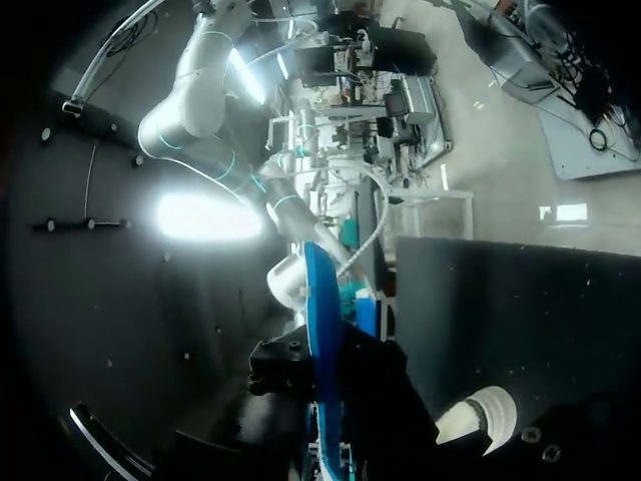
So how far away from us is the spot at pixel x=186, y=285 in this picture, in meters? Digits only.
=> 2.581
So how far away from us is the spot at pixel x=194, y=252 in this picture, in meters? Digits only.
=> 2.805
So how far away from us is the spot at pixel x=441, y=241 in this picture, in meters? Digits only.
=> 0.326
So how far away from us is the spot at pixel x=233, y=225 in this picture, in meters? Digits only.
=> 3.278
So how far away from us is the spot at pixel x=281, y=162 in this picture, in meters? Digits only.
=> 1.285
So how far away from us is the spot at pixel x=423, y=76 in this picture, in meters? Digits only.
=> 1.261
